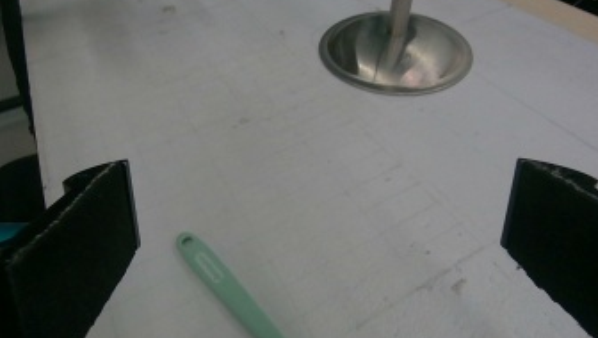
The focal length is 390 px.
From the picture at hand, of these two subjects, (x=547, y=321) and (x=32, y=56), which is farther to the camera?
(x=32, y=56)

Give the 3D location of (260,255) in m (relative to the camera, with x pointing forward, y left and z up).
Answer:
(0.243, 0.024, -0.054)

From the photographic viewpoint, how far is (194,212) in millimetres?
265

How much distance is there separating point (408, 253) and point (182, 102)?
0.229m

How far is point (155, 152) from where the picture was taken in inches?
11.97

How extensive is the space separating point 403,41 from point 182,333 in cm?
31.8

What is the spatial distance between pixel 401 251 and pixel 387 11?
294mm

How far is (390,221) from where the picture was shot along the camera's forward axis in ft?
0.846

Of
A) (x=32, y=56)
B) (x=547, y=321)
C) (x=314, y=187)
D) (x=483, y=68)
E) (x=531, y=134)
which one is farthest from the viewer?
(x=32, y=56)

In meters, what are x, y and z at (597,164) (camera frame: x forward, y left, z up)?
(0.286, -0.212, 0.003)

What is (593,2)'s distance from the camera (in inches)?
54.60

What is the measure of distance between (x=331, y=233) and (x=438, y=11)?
0.317 m

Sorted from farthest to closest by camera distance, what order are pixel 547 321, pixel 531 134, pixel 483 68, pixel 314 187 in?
pixel 483 68 → pixel 531 134 → pixel 314 187 → pixel 547 321

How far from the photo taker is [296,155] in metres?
0.298

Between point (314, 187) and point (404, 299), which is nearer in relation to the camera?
point (404, 299)

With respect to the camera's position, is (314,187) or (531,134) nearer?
(314,187)

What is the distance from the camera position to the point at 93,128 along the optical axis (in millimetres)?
323

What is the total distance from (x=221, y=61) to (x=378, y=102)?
162mm

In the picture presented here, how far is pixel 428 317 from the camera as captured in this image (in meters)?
0.217

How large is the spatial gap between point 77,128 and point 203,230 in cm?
16.4

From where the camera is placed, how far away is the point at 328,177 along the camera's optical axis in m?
0.283

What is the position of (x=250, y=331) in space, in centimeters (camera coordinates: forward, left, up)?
(21.2, 2.7, -8.9)

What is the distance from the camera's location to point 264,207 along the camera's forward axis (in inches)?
10.51
